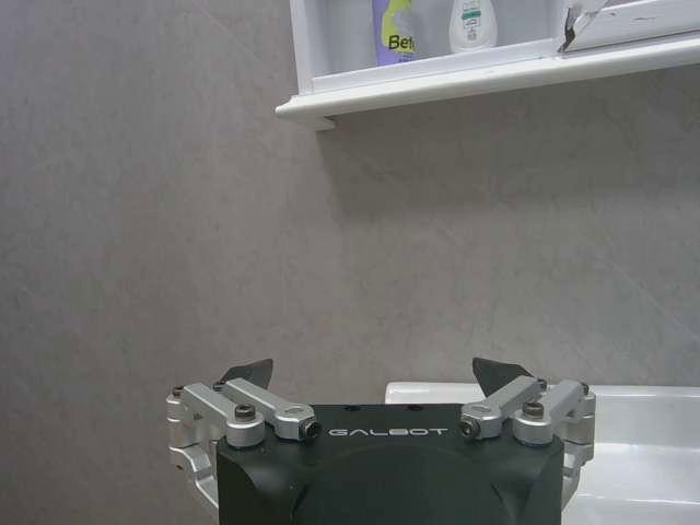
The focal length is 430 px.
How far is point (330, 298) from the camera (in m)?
0.63
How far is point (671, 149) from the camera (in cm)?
48.8
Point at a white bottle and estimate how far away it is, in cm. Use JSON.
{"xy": [473, 24], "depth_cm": 44.2}
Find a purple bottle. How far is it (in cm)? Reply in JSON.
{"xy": [395, 35], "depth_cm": 47.4}
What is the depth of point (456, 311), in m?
0.58
